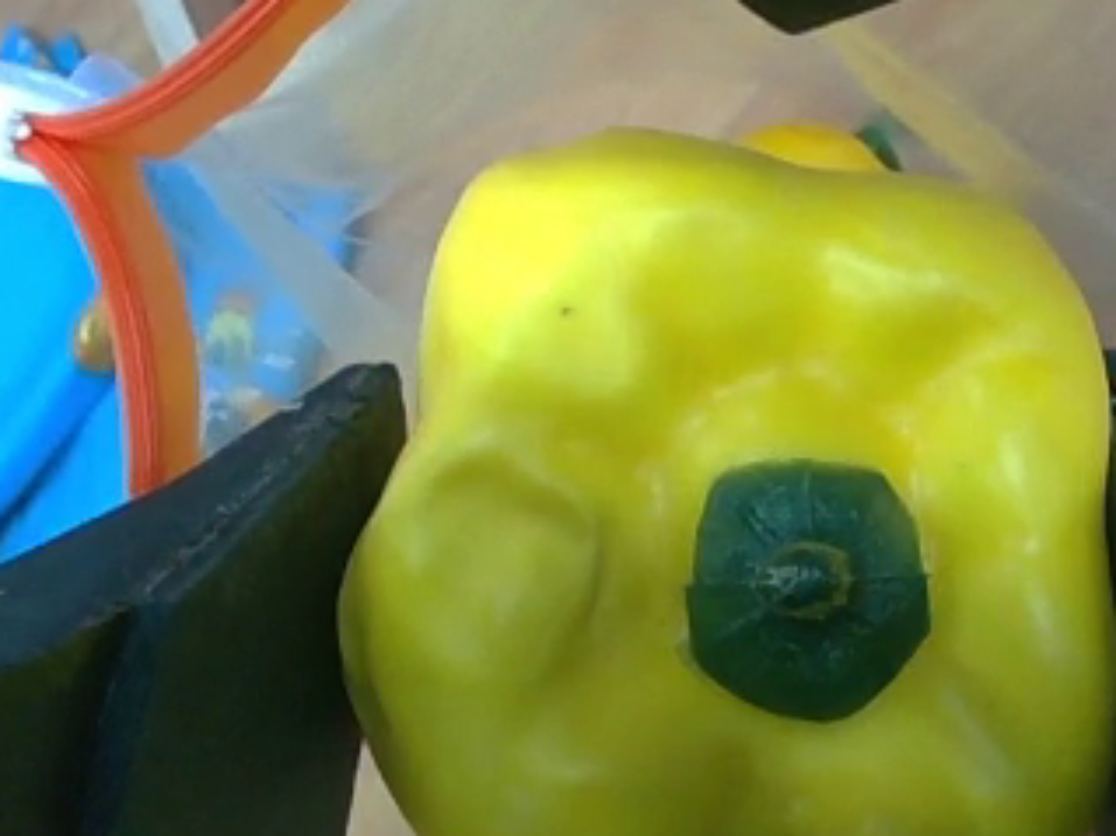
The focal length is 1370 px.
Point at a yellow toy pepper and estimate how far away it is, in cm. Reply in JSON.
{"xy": [729, 603], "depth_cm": 10.2}
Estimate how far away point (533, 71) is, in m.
0.437
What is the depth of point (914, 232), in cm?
11.6
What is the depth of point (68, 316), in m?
0.429
